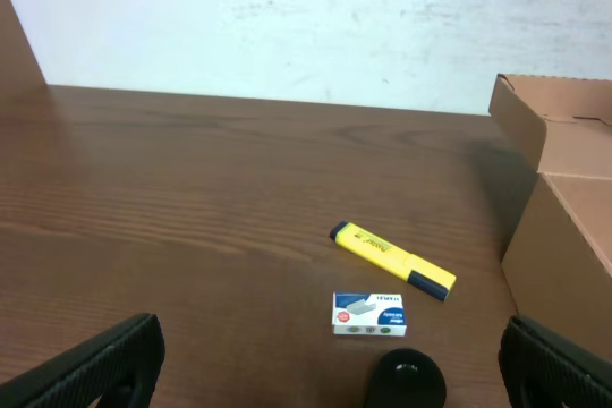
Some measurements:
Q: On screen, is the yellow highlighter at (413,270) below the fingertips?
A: No.
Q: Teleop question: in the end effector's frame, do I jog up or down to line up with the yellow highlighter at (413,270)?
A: Go down.
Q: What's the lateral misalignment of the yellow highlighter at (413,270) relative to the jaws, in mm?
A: Maybe 70 millimetres to the right.
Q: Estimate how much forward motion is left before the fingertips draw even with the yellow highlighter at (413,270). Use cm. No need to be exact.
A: 18 centimetres from the fingertips.
